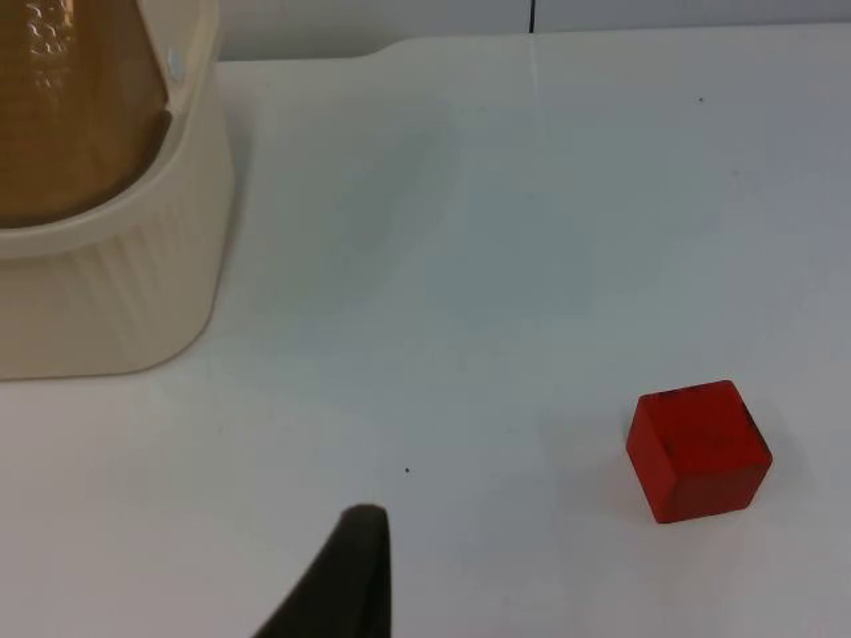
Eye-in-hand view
Determine the physical width of the red block @ (x=698, y=451). Answer in cm.
About 6.7 centimetres
Distance of the box @ (x=113, y=285) relative to the red block @ (x=698, y=451), in cm?
About 30.0 centimetres
What distance is the red block @ (x=698, y=451) from the camera at, in cm?
About 37.2 centimetres
